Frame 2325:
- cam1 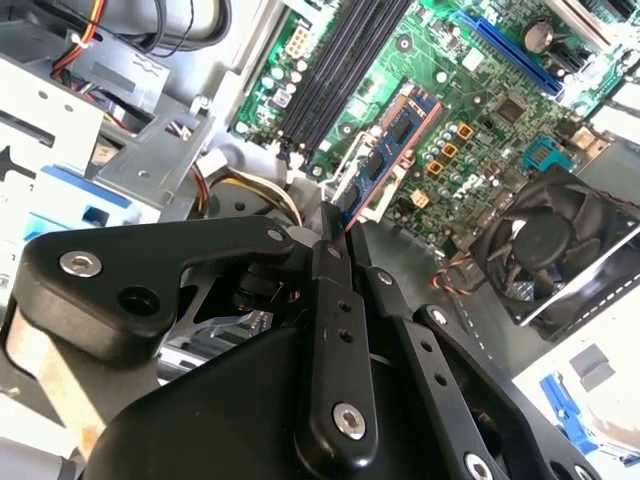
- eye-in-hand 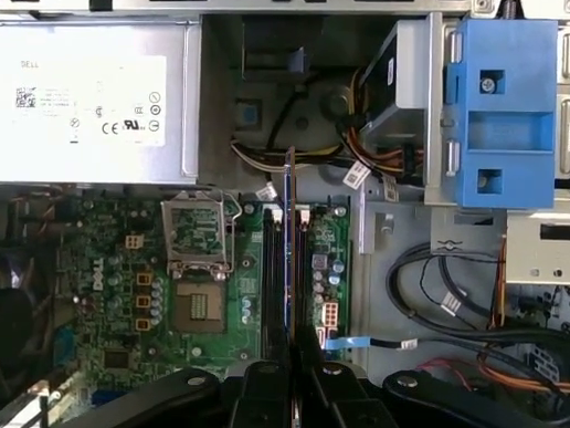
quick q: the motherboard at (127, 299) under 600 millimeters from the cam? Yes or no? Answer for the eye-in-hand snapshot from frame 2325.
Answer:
yes
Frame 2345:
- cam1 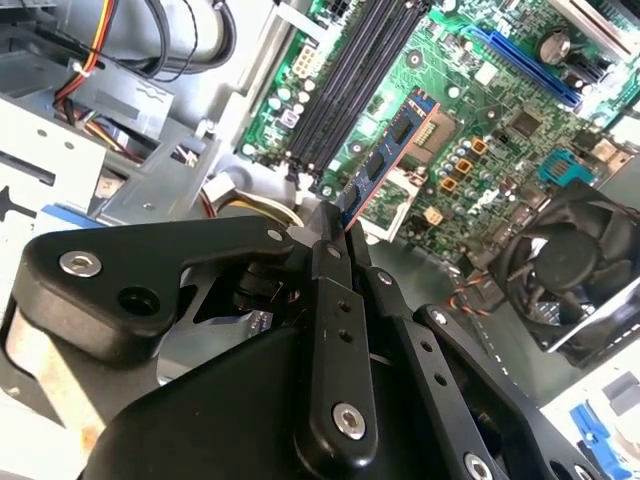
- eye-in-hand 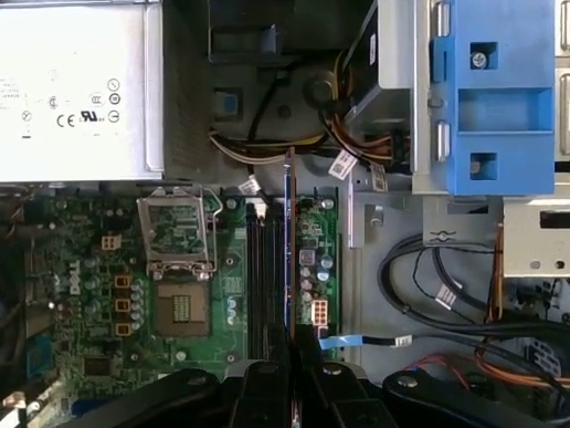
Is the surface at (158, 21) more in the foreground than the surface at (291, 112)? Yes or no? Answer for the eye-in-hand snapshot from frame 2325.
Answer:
yes
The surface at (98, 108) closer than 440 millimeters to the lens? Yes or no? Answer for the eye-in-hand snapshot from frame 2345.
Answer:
yes
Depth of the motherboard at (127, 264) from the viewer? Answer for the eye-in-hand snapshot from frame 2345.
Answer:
The depth of the motherboard at (127, 264) is 328 millimeters.
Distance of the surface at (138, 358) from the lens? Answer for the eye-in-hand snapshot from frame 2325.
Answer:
The distance from the camera to the surface at (138, 358) is 352 millimeters.
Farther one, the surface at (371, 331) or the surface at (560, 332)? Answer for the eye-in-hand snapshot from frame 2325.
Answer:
Between the surface at (371, 331) and the surface at (560, 332), the more distant from the lens is the surface at (371, 331).
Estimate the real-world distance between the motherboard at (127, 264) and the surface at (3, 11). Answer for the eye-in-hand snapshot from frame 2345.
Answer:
The surface at (3, 11) lies at a distance from the motherboard at (127, 264) of about 196 millimeters.
